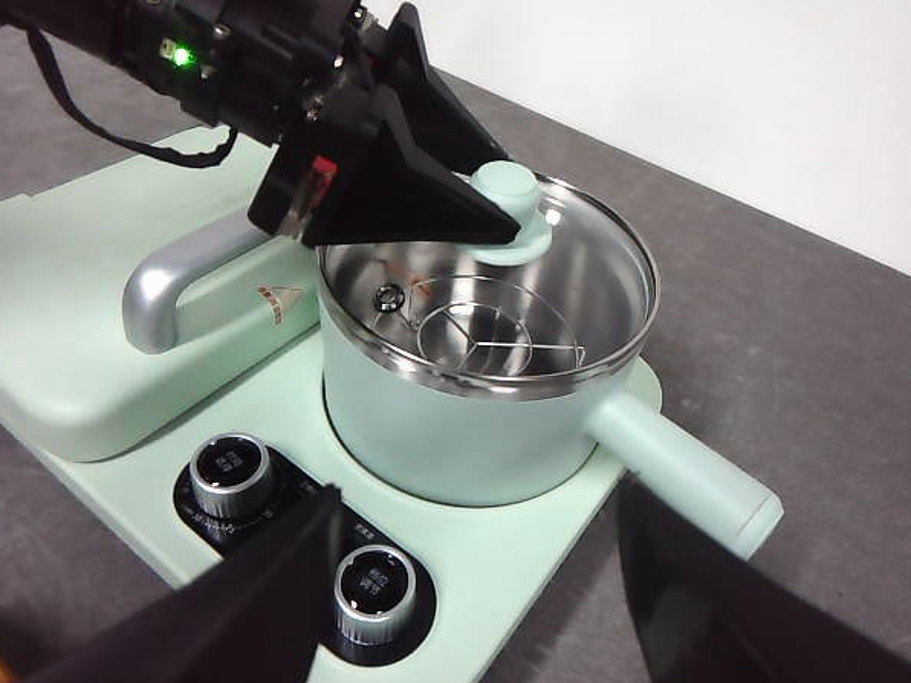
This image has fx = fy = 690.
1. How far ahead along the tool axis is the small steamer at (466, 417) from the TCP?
Something like 143mm.
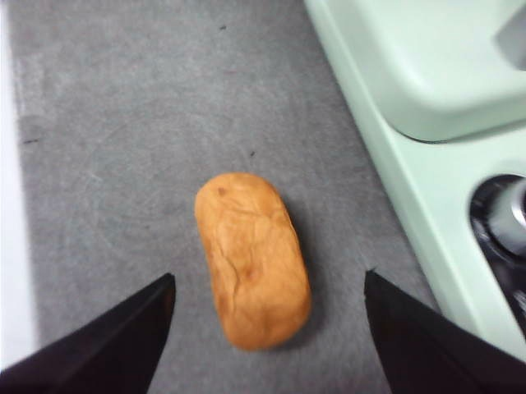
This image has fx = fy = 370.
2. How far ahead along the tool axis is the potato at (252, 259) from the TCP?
Something like 48mm.
